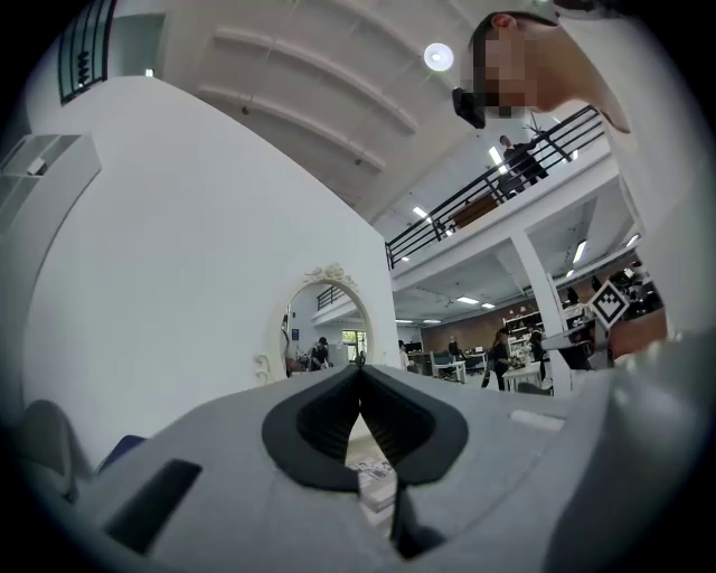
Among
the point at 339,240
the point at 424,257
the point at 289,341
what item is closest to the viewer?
the point at 289,341

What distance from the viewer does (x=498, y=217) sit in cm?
193.8

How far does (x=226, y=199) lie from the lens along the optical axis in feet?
2.111

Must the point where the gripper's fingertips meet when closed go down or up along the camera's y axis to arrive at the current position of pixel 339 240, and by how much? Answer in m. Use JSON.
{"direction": "up", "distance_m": 0.318}

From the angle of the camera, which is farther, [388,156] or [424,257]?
[388,156]

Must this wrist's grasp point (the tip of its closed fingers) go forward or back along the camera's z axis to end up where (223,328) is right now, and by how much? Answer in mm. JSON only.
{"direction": "forward", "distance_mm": 393}

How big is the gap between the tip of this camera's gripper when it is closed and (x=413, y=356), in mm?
4937

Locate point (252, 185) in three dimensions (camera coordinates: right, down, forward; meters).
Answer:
(-0.574, -0.534, 0.757)

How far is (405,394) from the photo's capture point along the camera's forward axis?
6.8cm

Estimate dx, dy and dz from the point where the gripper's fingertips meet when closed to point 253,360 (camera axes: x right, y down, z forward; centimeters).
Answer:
(-38.9, 23.1, 41.7)

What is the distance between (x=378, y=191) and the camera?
476.2 cm

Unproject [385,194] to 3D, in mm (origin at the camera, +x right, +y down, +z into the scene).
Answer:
(802, -2595, 4554)

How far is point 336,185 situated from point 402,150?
2.234 m

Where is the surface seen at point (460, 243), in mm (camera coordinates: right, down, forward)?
(1698, -659, 2512)

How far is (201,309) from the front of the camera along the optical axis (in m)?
0.476

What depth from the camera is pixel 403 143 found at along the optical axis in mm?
3801

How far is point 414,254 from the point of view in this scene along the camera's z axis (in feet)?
10.927

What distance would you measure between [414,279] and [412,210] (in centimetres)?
307.4

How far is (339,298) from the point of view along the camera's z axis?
35.44 inches

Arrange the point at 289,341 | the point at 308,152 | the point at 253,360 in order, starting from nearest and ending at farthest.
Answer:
1. the point at 253,360
2. the point at 289,341
3. the point at 308,152

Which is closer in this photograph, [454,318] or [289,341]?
[289,341]

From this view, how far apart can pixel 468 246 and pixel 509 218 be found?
76.2 cm

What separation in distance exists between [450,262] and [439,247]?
0.341m

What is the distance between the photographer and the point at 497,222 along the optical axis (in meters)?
1.981

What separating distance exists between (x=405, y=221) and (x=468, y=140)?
3.162 m

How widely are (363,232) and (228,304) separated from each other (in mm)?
956
